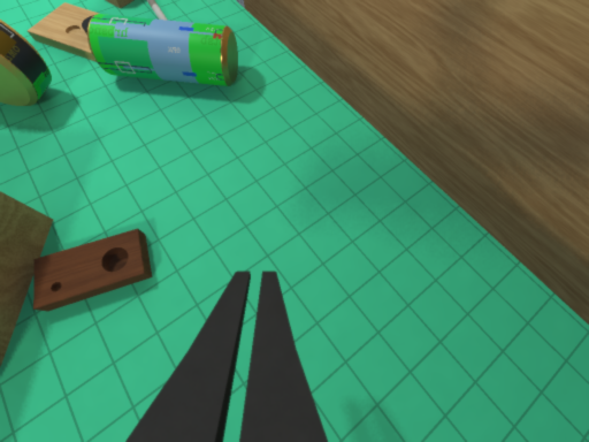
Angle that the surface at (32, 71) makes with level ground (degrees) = 83
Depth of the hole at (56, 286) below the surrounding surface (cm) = 0.4
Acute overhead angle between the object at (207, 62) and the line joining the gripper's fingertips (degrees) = 6
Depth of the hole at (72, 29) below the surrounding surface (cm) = 0.4
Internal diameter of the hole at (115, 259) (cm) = 1.9
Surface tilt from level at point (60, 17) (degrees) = 0
